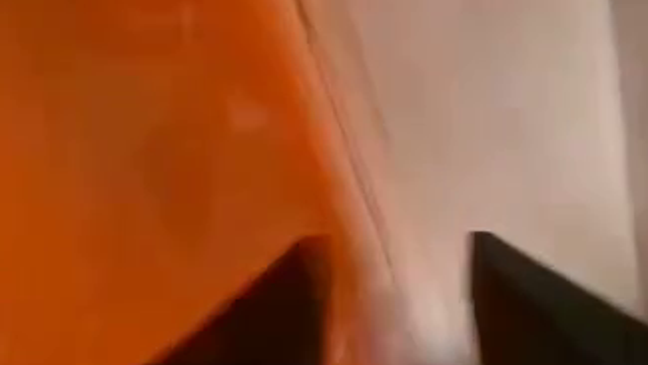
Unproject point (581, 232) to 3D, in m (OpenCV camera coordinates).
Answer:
(0.061, 0.012, 0.152)

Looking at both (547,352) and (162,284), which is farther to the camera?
(162,284)

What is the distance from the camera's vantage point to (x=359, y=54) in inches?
4.89

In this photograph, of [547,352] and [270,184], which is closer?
[547,352]

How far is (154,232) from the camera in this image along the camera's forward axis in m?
0.144

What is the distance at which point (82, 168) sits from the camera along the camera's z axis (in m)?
0.135

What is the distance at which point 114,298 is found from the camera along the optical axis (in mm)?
154

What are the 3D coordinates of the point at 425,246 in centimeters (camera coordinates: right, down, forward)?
(2.4, 1.5, 15.4)

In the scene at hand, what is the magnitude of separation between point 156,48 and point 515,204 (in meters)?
0.085

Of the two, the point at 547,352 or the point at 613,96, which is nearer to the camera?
the point at 547,352

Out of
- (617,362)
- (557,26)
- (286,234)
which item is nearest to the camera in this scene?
(617,362)

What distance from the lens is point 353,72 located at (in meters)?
0.125

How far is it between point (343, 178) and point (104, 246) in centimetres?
5.5

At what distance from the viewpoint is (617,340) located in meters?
0.069

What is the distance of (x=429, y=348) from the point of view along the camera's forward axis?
0.568 ft

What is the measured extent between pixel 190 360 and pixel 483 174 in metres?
0.093

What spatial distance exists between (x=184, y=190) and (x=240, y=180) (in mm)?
12

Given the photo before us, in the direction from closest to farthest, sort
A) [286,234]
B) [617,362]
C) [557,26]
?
[617,362]
[557,26]
[286,234]

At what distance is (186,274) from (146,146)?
0.034m

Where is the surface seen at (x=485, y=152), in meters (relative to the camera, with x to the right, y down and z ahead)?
(0.035, -0.007, 0.139)

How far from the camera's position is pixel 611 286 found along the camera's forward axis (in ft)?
0.531

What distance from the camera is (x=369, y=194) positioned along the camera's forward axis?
14.1 cm
